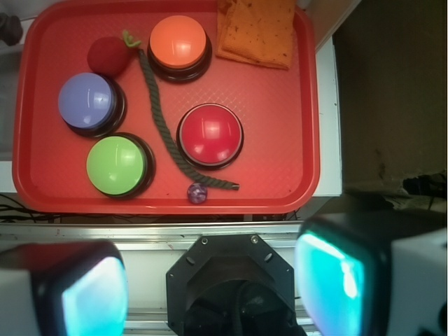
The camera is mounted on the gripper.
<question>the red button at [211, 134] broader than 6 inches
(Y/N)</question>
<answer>N</answer>
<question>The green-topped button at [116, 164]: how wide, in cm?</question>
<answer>7.9 centimeters</answer>
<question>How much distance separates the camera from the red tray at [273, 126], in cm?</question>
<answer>30.7 centimeters</answer>
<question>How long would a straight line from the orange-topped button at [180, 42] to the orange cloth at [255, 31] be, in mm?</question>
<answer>100 millimeters</answer>
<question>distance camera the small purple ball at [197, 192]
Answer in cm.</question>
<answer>28.4 centimeters</answer>
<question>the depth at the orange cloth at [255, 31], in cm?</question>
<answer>29.5 centimeters</answer>
